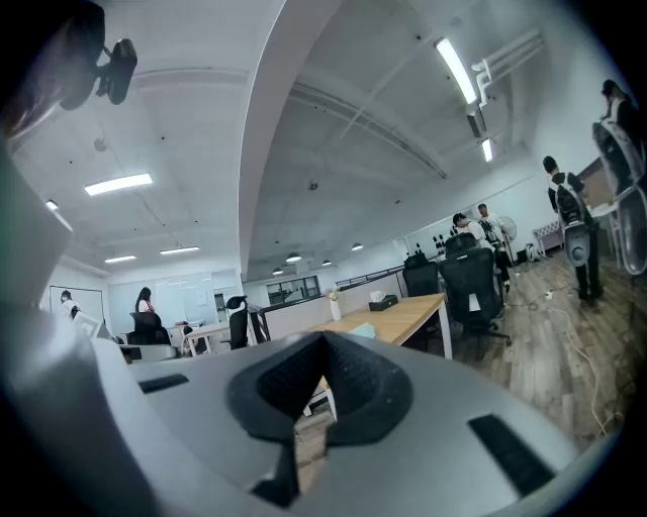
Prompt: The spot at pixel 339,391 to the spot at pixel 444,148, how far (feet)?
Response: Measured point to point, the spot at pixel 339,391 and the spot at pixel 444,148 are 16.0 ft apart.

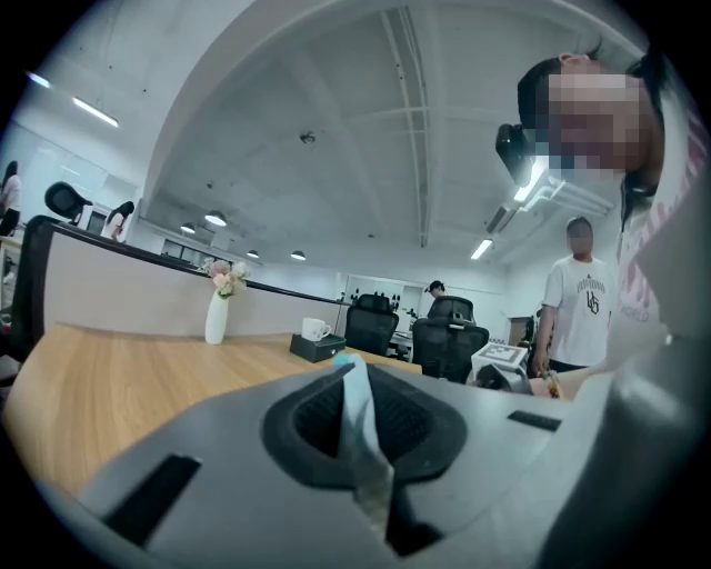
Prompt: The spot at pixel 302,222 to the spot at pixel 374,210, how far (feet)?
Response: Measured point to point, the spot at pixel 302,222 and the spot at pixel 374,210 are 7.7 ft apart.

